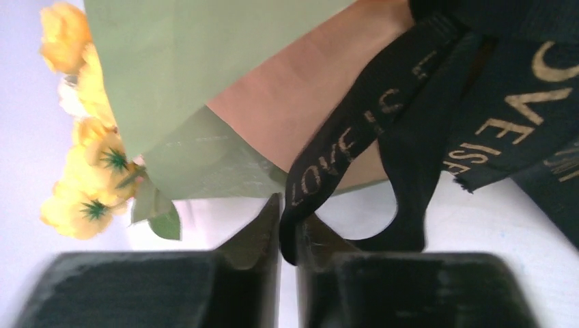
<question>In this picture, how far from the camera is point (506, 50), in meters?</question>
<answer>about 0.06 m</answer>
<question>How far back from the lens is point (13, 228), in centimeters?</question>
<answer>about 39 cm</answer>
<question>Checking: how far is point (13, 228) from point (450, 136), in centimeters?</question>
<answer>about 52 cm</answer>
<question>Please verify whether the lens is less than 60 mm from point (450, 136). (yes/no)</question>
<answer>no</answer>
